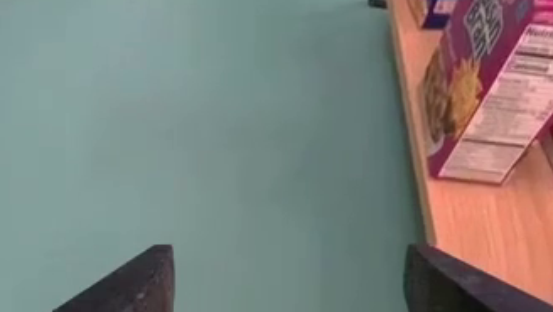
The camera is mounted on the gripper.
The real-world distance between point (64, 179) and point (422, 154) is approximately 22 centimetres.
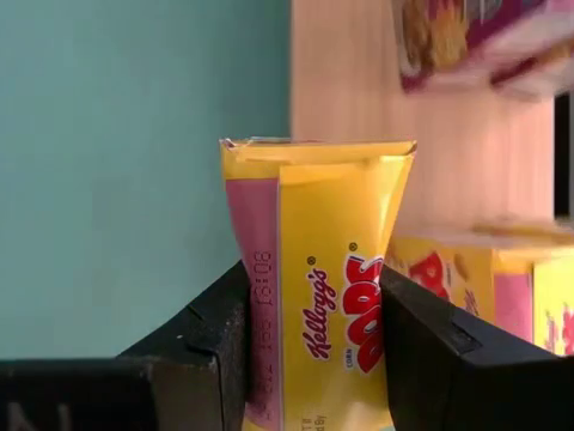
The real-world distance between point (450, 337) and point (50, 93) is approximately 30 centimetres.
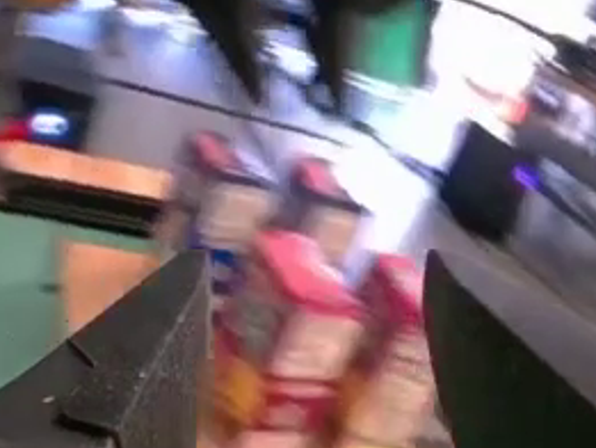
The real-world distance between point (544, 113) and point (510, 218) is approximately 68 centimetres.
